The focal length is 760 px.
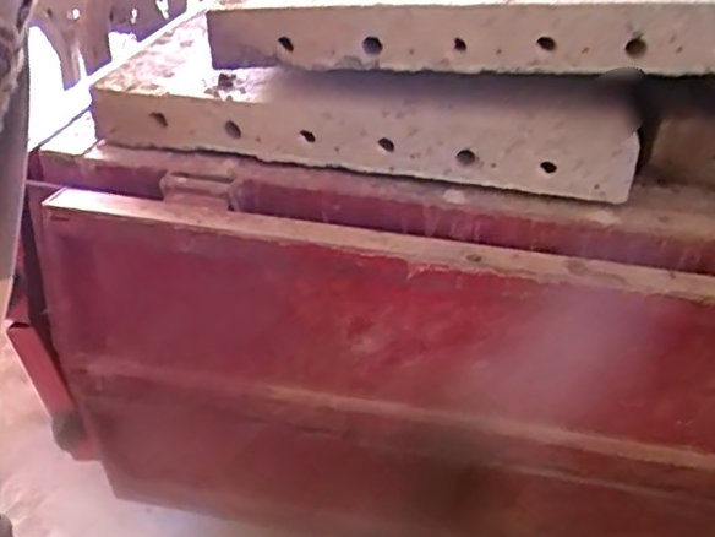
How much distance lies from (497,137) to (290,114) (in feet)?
0.60

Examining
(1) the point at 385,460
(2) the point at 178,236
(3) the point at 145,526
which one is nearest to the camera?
(2) the point at 178,236

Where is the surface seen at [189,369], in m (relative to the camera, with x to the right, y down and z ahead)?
(-0.164, 0.098, 0.743)

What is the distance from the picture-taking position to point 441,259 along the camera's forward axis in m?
0.62

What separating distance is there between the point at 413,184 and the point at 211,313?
221mm

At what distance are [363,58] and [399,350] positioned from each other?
10.19 inches

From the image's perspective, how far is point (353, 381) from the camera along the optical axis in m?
0.72

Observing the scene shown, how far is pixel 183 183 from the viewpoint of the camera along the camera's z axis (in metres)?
0.68

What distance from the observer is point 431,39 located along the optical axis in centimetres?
61.4

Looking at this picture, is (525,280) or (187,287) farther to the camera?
(187,287)

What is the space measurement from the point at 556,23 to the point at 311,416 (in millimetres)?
418

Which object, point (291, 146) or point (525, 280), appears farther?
point (291, 146)

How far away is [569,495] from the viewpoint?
727 millimetres

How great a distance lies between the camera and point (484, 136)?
25.79 inches

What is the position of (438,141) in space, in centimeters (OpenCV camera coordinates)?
(7.2, -11.2, 67.2)

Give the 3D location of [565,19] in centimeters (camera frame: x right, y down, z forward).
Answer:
(15.9, -19.1, 58.4)

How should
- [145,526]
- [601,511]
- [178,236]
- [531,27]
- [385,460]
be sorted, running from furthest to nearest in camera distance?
1. [145,526]
2. [385,460]
3. [601,511]
4. [178,236]
5. [531,27]

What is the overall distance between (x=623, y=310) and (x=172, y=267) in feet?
1.28

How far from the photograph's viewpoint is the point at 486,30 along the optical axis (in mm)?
616

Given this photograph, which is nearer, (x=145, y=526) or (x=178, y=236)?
(x=178, y=236)

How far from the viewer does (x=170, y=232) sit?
647 mm

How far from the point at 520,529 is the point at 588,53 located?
48.5cm

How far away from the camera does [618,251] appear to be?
0.63 meters
